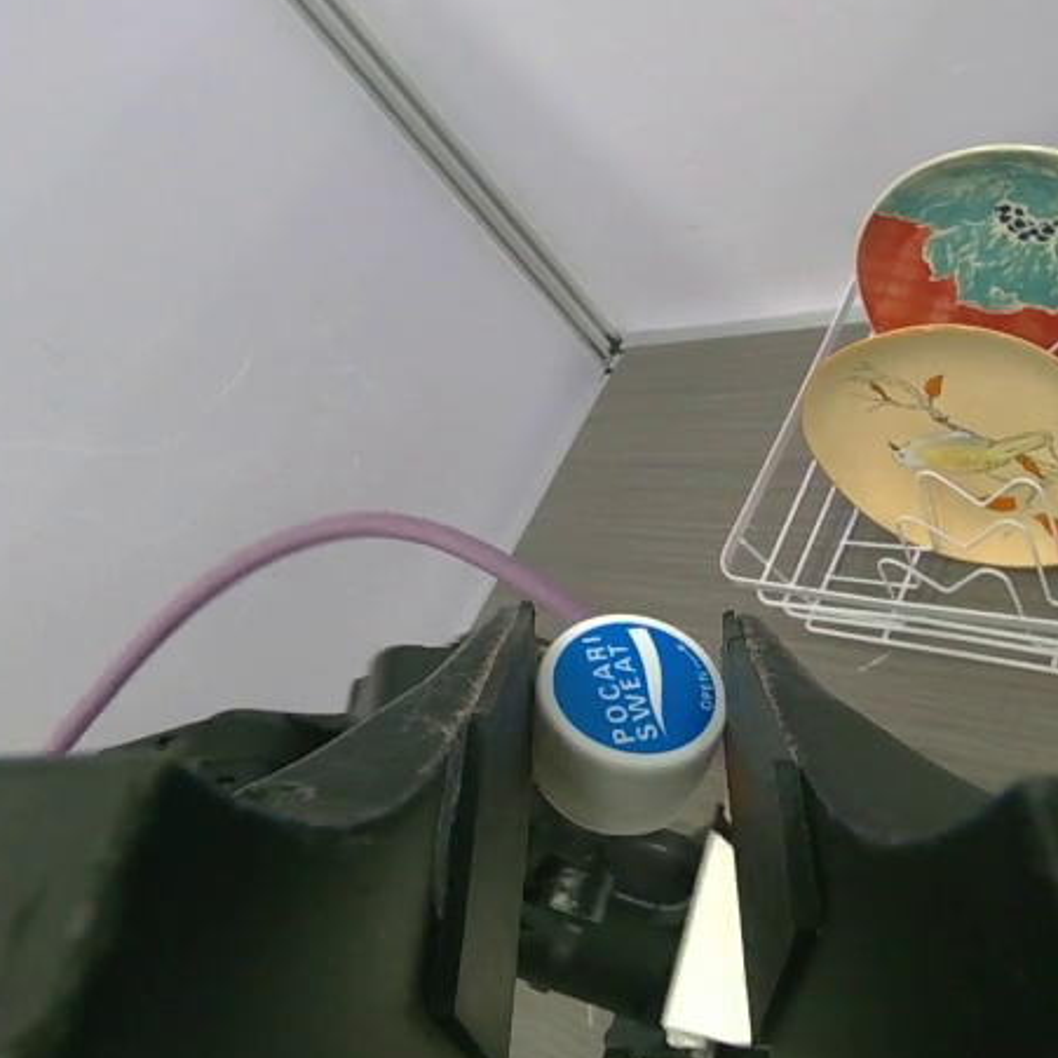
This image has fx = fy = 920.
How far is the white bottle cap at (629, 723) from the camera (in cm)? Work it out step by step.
Physical size ≈ 3.2 cm
Opposite edges: (629, 615), (629, 833)
Apparent size = 833 − 615 = 218 px
Depth = focal length × physical size / apparent size = 920 × 3.2 / 218 = 13.5 cm
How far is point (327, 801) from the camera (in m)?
0.072
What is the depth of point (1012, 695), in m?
0.554
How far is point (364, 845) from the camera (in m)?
0.058
